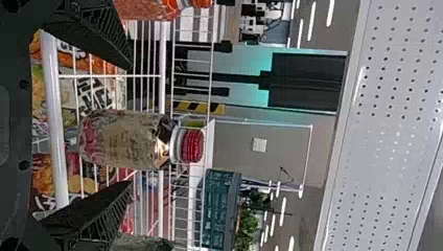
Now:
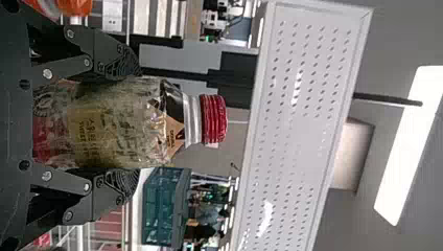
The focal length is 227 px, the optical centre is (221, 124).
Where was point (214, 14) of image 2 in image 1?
[252, 19]
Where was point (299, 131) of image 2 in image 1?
[397, 127]
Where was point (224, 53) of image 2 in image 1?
[275, 55]
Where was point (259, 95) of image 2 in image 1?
[351, 89]
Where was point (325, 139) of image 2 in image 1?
[431, 136]
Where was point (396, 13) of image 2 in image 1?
out of view
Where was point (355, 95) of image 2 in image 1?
hidden
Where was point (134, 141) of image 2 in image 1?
moved
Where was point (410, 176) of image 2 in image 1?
out of view
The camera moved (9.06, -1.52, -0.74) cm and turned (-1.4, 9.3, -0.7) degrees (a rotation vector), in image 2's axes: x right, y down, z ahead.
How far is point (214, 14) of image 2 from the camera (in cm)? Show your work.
Match in image 1: (252, 19)
Lens distortion: small
With the camera's turn undone = (252, 19) rotated by (1.4, -9.3, 0.7) degrees = (216, 13)
Shift in x = 216 - 214 = 2 px, too small to triangulate
Estimated depth ~ 848.9 cm
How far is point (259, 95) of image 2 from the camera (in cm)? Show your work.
Match in image 1: (351, 89)
Lens distortion: small
With the camera's turn undone = (351, 89) rotated by (1.4, -9.3, 0.7) degrees = (307, 87)
Shift in x = 307 - 259 = 48 px
Pixels from centre = 307 - 221 = 86 px
Depth = (focal length * move right - pixels from centre * move ahead) / shift = (227 * 9.06 - 86 * (-0.74)) / 48 = (2056.62 - (-63.64)) / 48 = 2120.26 / 48 = 44.2 cm
